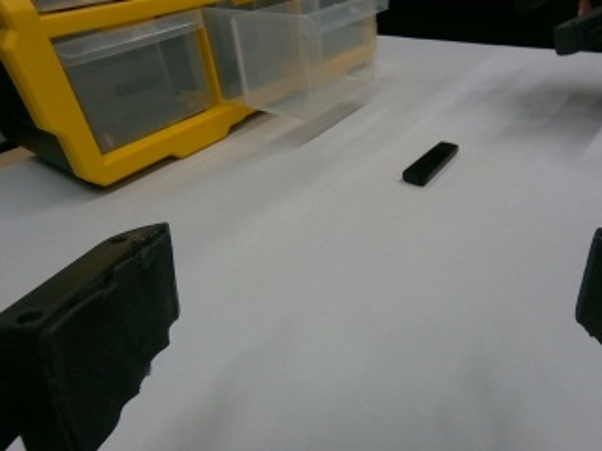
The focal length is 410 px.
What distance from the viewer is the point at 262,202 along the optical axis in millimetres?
289

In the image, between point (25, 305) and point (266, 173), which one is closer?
point (25, 305)

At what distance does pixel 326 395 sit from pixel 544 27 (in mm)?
599

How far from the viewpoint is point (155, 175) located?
0.34 metres

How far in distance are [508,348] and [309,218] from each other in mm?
140

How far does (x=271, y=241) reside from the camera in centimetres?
25.2

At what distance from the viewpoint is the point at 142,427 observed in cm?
16.5

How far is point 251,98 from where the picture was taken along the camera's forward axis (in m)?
0.36

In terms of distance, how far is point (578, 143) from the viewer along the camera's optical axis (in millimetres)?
307

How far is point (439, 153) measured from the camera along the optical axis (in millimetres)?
304

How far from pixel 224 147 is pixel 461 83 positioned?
27.2 cm

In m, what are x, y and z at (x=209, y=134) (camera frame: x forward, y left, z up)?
(0.371, 0.080, 0.081)

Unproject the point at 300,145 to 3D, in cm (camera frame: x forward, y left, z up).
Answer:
(35.8, 0.0, 7.0)

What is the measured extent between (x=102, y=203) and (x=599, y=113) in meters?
0.43

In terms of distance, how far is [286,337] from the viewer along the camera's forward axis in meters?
0.19

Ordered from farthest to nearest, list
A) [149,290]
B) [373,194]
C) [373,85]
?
[373,85], [373,194], [149,290]

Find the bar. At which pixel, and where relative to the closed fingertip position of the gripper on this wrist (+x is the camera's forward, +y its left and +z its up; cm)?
(429, 162), offset (18.3, -7.5, 5.4)
